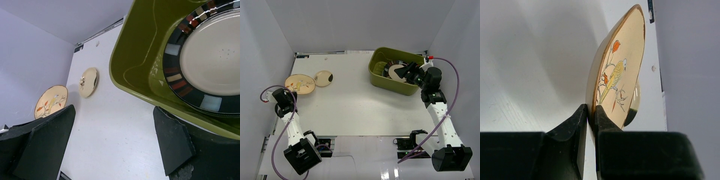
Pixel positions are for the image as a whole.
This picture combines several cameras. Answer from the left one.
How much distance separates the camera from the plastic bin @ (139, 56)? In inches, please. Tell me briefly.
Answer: Looking through the camera, the plastic bin @ (139, 56) is about 16.0 inches away.
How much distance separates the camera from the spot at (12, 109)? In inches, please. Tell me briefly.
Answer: Looking through the camera, the spot at (12, 109) is about 29.7 inches away.
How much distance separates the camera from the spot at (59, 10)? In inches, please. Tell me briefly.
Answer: Looking through the camera, the spot at (59, 10) is about 27.7 inches away.
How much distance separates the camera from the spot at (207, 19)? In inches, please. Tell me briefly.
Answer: Looking through the camera, the spot at (207, 19) is about 11.0 inches away.
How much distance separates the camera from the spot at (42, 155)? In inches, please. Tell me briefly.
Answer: Looking through the camera, the spot at (42, 155) is about 3.5 inches away.
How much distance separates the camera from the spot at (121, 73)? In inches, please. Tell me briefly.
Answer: Looking through the camera, the spot at (121, 73) is about 14.3 inches away.
